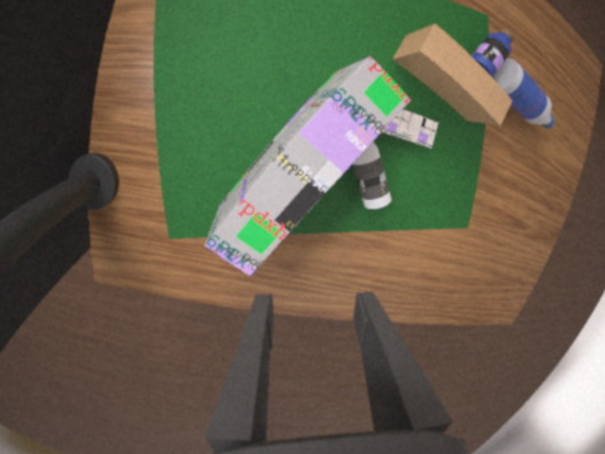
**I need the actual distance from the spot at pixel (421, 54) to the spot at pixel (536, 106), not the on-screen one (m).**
0.26

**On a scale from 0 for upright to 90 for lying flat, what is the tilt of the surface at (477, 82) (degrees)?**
90

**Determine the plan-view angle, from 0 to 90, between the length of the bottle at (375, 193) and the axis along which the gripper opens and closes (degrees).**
70

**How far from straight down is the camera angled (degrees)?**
24

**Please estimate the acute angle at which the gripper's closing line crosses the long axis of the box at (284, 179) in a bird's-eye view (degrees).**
48

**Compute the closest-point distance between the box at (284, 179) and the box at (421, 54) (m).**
0.08

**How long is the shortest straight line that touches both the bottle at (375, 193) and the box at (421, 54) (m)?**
0.12

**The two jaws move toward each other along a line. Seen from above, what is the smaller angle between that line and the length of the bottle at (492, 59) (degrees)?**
50

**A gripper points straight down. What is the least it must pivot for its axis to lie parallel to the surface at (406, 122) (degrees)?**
90

